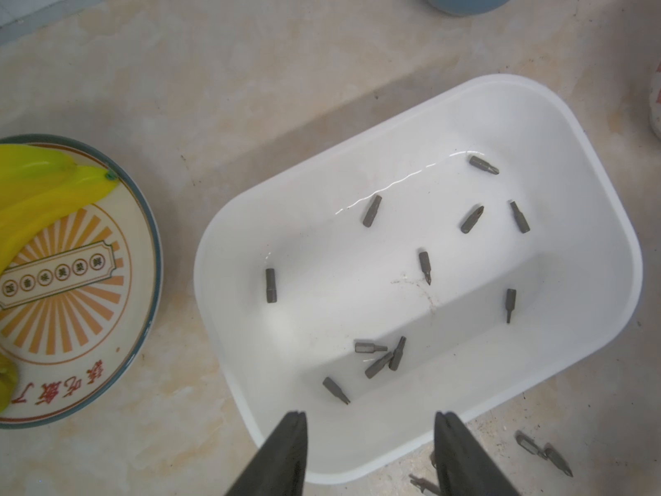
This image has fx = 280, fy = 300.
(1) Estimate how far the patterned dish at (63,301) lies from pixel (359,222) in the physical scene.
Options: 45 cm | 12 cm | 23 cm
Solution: 23 cm
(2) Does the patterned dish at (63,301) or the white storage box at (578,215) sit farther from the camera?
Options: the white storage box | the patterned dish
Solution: the patterned dish
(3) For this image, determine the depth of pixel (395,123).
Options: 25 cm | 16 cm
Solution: 16 cm
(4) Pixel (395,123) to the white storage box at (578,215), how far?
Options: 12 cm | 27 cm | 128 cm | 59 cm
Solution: 12 cm
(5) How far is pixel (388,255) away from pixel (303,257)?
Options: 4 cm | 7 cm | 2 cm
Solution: 7 cm
